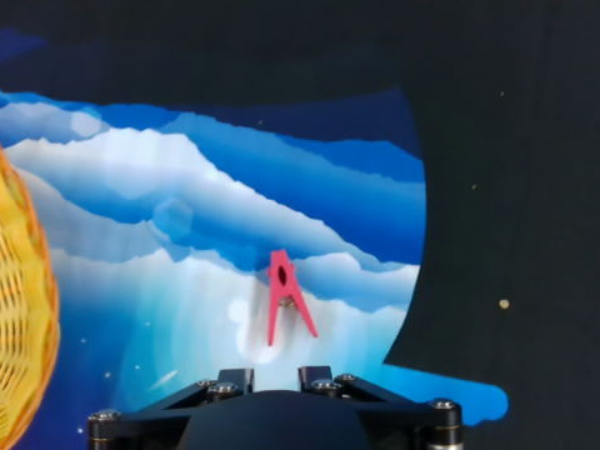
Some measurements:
Tell me the distance from the viewpoint to the spot at (291, 19).
a. 21cm b. 36cm
Answer:
b
Is the spot at (260, 205) more than 20cm from where the picture was taken?
a. Yes b. No
Answer:
a
What's the distance to the spot at (391, 100) from the camera position?
a. 36cm b. 14cm c. 22cm
Answer:
a
Give me the direct distance from the spot at (124, 153) to the spot at (260, 205).
a. 9cm b. 4cm
Answer:
a
Can you tell how far the spot at (535, 393) is from the camera?
a. 34cm b. 71cm
Answer:
a
What's the camera's distance to the spot at (574, 188)?
a. 22cm b. 36cm
Answer:
b
Kindly provide the distance between the spot at (291, 19) and the spot at (574, 188).
a. 117cm b. 66cm c. 37cm d. 21cm
Answer:
d
